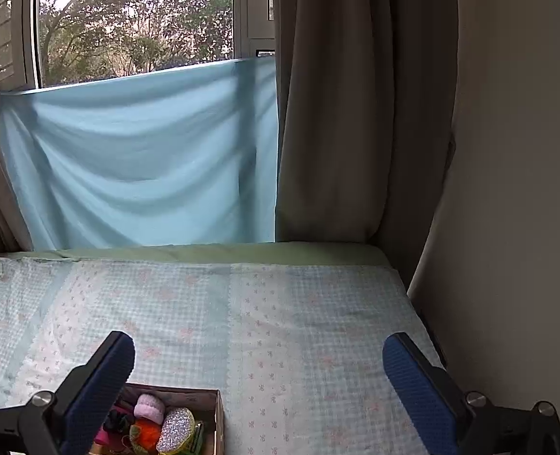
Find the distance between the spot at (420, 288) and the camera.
roughly 103.1 centimeters
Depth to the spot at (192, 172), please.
roughly 110.0 centimeters
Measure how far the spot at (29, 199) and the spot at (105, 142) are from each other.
roughly 55.2 centimeters
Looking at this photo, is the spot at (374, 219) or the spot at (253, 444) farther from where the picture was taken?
the spot at (374, 219)
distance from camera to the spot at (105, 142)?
roughly 97.9 centimeters
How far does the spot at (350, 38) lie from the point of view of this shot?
roughly 67.5 centimeters
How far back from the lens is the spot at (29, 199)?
roughly 103.7 centimeters
